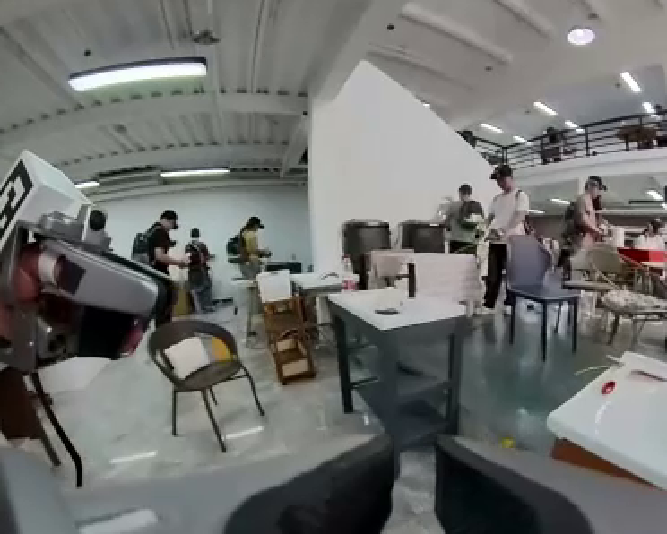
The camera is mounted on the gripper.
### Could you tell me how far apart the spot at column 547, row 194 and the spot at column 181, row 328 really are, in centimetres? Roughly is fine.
I'd say 754 cm.

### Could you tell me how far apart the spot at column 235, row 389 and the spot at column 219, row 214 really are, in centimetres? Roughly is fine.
I'd say 418 cm.

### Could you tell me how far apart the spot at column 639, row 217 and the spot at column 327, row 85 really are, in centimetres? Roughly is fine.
I'd say 665 cm.

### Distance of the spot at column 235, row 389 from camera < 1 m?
No

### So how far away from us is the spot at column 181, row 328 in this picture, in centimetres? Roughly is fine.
Its depth is about 173 cm.

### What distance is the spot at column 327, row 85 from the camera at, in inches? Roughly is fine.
Close to 99 in.

